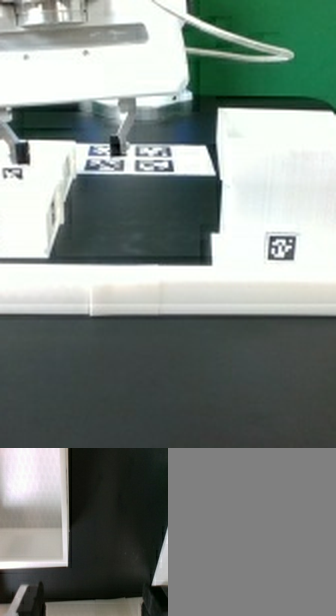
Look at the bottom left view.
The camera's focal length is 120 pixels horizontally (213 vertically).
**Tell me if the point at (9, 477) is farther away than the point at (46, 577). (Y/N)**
N

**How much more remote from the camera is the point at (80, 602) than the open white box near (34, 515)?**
4.6 cm

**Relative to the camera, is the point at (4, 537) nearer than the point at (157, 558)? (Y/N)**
Y

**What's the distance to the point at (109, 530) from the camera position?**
16.6 cm

